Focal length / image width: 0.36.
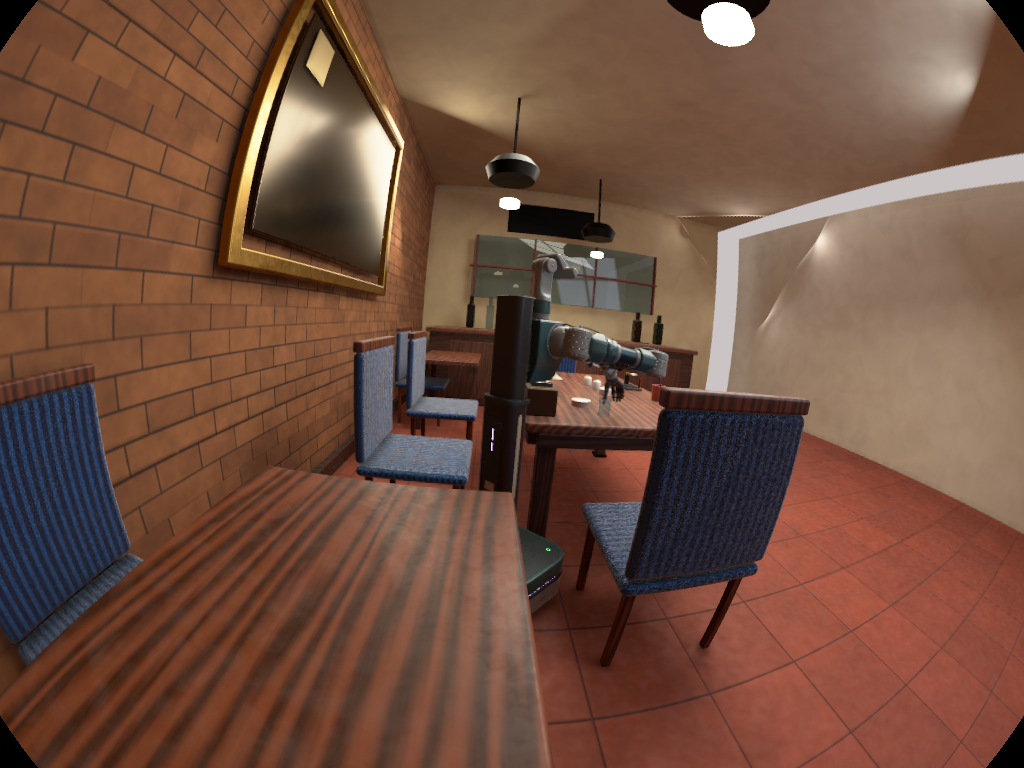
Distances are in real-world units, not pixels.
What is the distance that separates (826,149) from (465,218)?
5460 millimetres

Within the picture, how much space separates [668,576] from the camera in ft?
3.09

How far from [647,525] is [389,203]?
351.4 centimetres

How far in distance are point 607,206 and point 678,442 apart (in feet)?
20.29

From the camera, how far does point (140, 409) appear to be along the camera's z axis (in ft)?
2.52

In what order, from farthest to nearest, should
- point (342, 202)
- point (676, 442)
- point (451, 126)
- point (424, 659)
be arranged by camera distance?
point (451, 126)
point (342, 202)
point (676, 442)
point (424, 659)

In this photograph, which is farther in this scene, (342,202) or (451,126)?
(451,126)

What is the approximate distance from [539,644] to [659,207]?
262.42 inches

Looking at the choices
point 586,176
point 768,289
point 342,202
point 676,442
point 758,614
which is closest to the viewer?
point 676,442

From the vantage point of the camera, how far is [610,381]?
167.6 cm

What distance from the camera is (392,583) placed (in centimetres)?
51.7

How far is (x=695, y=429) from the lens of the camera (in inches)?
33.58

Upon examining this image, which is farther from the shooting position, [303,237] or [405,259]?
[405,259]

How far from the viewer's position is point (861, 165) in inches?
89.06

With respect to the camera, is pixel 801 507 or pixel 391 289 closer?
pixel 801 507

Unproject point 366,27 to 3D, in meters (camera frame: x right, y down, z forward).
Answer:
(-1.102, -2.701, 1.686)

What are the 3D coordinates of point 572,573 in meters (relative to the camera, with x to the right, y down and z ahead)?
(0.300, 0.939, 1.642)

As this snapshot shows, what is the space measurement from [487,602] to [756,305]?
303.50 inches

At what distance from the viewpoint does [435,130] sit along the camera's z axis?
12.185 ft

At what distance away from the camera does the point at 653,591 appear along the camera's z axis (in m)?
0.94

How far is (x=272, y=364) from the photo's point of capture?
1.68 metres

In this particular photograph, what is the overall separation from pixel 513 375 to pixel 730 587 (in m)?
1.11

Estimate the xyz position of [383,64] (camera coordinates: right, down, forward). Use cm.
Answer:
(-113.3, -281.8, 223.6)
